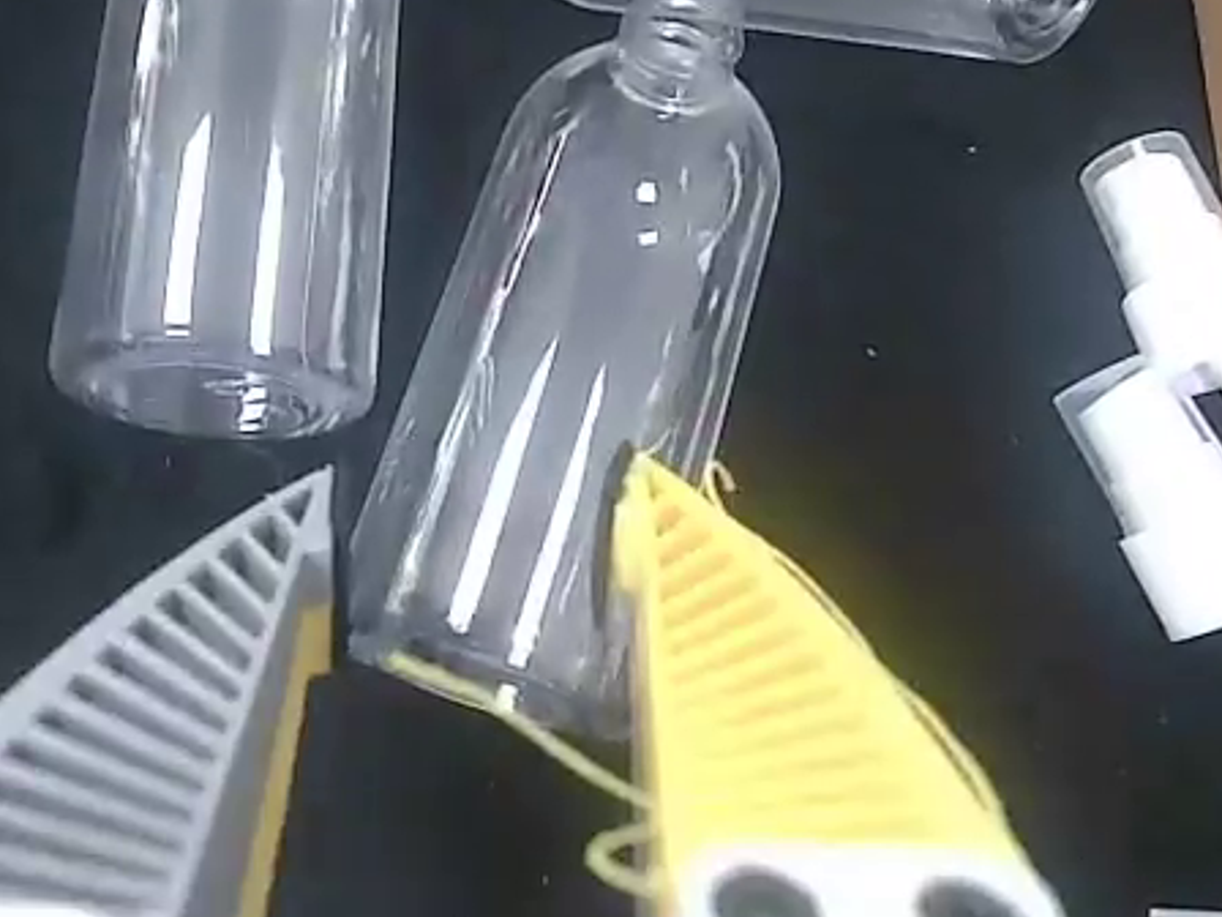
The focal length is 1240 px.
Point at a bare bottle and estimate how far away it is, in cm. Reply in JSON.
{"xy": [585, 301], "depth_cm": 17.0}
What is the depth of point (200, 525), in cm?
17.8
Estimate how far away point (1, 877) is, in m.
0.079
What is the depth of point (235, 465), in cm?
18.1
